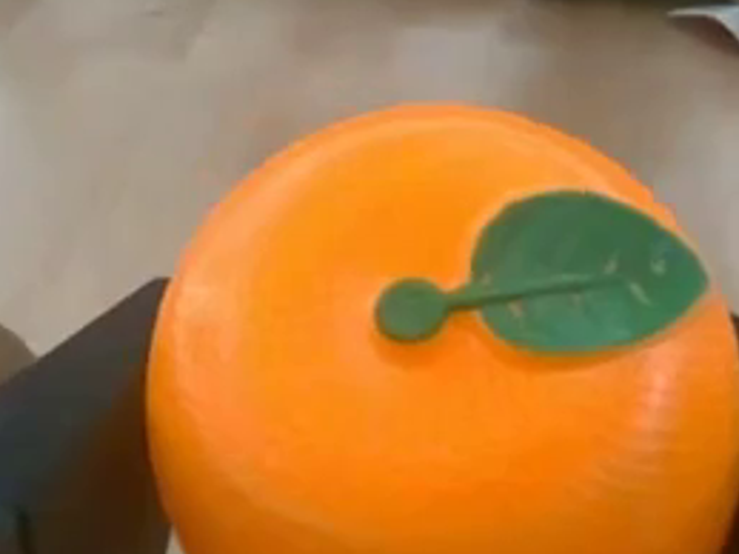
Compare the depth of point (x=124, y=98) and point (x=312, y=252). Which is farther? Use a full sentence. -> From the camera's viewpoint, the farther of point (x=124, y=98) and point (x=312, y=252) is point (x=124, y=98).
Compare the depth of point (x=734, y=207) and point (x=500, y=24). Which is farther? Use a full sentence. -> From the camera's viewpoint, the farther of point (x=734, y=207) and point (x=500, y=24) is point (x=500, y=24).
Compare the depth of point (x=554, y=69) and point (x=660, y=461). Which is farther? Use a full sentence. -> From the camera's viewpoint, the farther of point (x=554, y=69) and point (x=660, y=461) is point (x=554, y=69).
